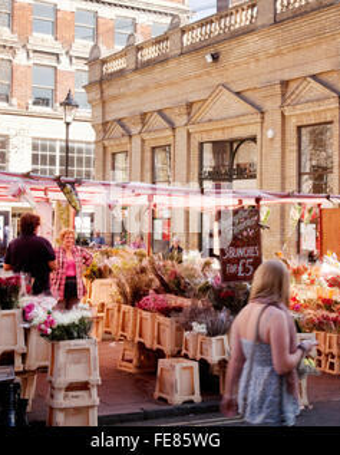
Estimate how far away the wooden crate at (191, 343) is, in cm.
877.3
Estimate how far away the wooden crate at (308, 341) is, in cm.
880.5
